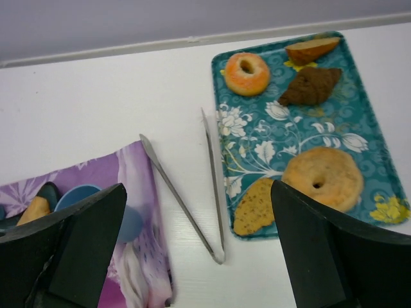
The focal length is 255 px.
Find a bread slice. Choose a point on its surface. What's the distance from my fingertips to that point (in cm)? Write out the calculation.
Where the fingertips would meet: pixel (198, 188), depth ≈ 14.9 cm
Bread slice: pixel (255, 206), depth ≈ 39.2 cm
Forward = object depth - fingertip depth = 39.2 - 14.9 = 24.3 cm
Right of the fingertips ≈ 8.0 cm
Down from the fingertips ≈ 6.0 cm
Total distance = sqrt(forward^2 + right^2 + down^2) = sqrt(24.3^2 + 8.0^2 + 6.0^2) = 26.3 cm
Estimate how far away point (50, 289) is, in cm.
7.9
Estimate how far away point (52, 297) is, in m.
0.080
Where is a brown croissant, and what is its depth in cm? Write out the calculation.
Location: (312, 85)
Opposite edges: (309, 67), (309, 105)
Span in pixels = 105 - 67 = 38 px
Physical span ≈ 6.4 cm
Depth = focal length * physical span / span in pixels = 255 * 6.4 / 38 = 42.9 cm
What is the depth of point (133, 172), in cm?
46.8
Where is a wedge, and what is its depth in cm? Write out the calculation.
Location: (313, 48)
Opposite edges: (289, 56), (335, 46)
Span in pixels = sqrt((335 - 289)^2 + (56 - 46)^2) = 47 px
Physical span ≈ 8.7 cm
Depth = focal length * physical span / span in pixels = 255 * 8.7 / 47 = 47.2 cm
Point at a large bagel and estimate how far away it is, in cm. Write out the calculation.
Location: (323, 177)
Opposite edges: (294, 158), (361, 191)
Span in pixels = sqrt((361 - 294)^2 + (191 - 158)^2) = 75 px
Physical span ≈ 10.3 cm
Depth = focal length * physical span / span in pixels = 255 * 10.3 / 75 = 35.0 cm
